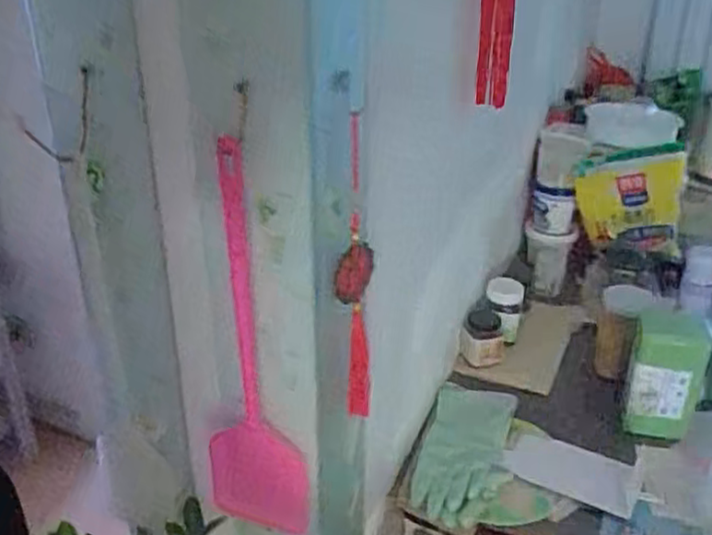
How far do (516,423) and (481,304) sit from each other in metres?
0.241

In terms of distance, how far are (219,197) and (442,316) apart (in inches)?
30.54

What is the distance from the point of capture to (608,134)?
171.6cm

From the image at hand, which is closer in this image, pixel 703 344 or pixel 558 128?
pixel 703 344

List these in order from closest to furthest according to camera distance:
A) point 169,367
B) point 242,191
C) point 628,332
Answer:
point 242,191 → point 169,367 → point 628,332

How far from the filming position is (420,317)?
4.520 feet

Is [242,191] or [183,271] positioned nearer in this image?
[242,191]

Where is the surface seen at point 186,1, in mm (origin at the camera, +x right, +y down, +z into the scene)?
(-134, -211, 579)

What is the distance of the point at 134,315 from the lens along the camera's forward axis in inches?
30.78

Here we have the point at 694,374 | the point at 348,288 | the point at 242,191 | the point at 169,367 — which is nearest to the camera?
the point at 242,191

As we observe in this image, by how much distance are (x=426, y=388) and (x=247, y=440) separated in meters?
0.644

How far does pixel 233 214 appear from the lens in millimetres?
646

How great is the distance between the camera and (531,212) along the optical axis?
159.4 centimetres

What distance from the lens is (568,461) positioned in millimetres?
1101

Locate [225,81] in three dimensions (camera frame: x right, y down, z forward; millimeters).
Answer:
(-105, -149, 588)

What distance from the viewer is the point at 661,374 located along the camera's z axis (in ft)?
3.646

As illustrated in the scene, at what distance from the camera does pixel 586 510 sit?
1007mm

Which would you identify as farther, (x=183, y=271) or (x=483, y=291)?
(x=483, y=291)

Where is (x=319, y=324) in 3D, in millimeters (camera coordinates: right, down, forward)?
(-36, 55, 710)

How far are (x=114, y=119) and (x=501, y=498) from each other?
28.36 inches

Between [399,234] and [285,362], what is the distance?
0.595m

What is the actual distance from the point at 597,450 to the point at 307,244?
0.689 metres

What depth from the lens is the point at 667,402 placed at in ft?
3.692
